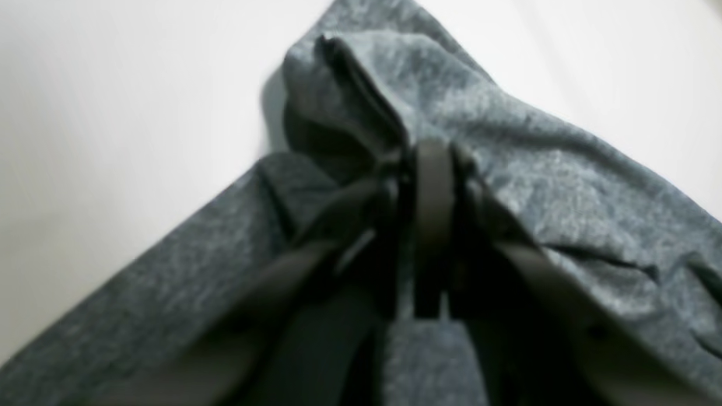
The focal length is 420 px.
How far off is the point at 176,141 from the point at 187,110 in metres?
0.012

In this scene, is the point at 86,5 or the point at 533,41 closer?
the point at 86,5

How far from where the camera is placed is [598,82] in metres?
0.244

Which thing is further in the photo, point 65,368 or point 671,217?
point 671,217

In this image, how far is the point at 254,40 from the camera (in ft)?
0.568

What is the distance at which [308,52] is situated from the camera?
16.6 cm

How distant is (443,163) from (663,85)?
0.868 feet

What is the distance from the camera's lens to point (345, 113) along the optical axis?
0.158 metres

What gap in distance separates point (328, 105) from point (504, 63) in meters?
0.116

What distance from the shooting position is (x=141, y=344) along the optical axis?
13.8cm

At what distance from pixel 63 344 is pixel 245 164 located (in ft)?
0.245

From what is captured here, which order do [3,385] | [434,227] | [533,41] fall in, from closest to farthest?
[434,227]
[3,385]
[533,41]

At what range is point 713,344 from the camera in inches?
9.00

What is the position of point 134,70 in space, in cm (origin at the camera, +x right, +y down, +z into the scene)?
(-7.8, -4.6, 15.7)

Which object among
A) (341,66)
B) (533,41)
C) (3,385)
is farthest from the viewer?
(533,41)

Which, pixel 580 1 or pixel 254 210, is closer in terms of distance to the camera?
pixel 254 210

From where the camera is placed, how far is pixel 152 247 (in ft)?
0.478

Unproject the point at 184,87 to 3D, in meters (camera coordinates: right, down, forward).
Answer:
(-0.063, -0.042, 0.161)

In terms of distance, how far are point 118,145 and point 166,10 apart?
0.182 feet

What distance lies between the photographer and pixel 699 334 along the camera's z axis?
8.90 inches

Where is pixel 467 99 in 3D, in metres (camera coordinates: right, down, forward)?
(0.048, -0.046, 0.183)

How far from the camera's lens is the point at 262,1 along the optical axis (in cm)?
17.8
